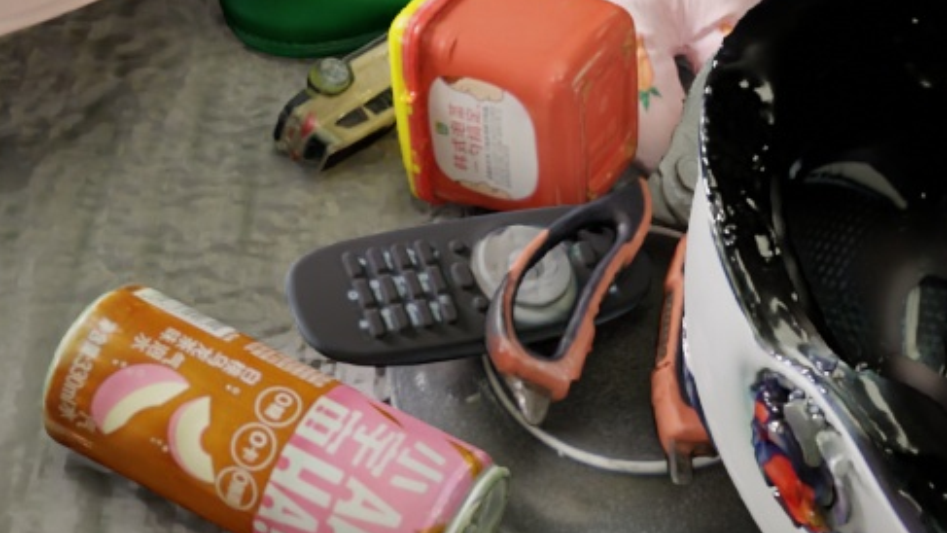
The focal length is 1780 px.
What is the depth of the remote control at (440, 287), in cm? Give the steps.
Edges: (290, 306), (655, 269)
Real size across the line of sight ≈ 12.9 cm
Size in pixels = √((655 - 290)² + (306 - 269)²) = 367 px
Depth = focal length × real size / size in pixels = 1780 × 12.9 / 367 = 62.6 cm
